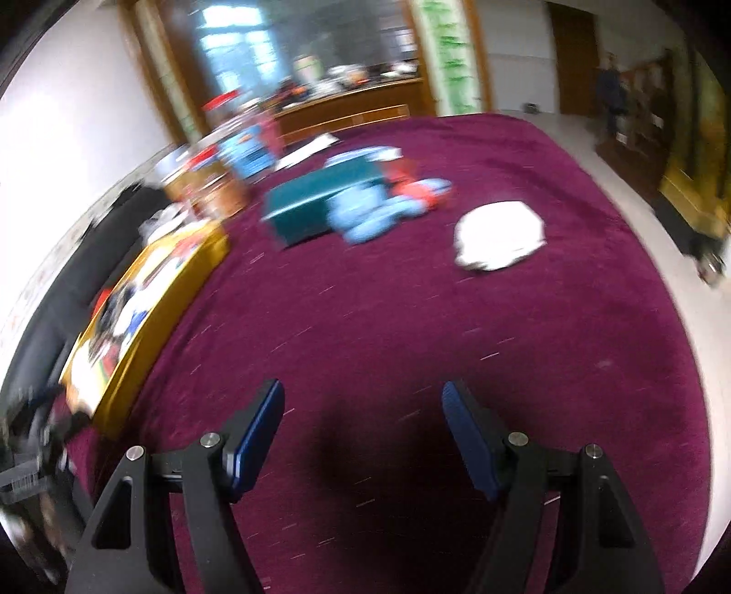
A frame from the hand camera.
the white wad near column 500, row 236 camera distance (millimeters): 200
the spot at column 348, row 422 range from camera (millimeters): 168
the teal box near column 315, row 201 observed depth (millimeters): 284
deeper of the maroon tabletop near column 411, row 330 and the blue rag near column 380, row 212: blue rag
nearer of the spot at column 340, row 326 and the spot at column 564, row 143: spot at column 340, row 326
